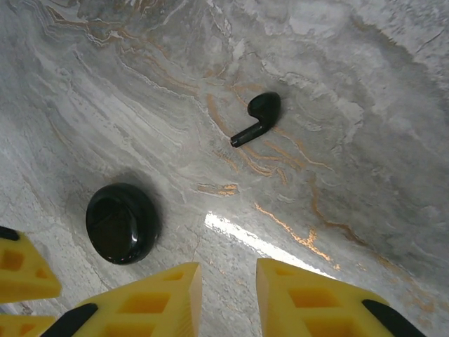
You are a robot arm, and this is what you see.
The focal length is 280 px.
If this photo were mirrored by mistake, on which side of the black earbud at (264, 107) would the black disc appear, right or left?
right
To spot the black disc near the beginning of an edge-to-edge sweep of the photo, should the sweep begin at the right or left edge?
left
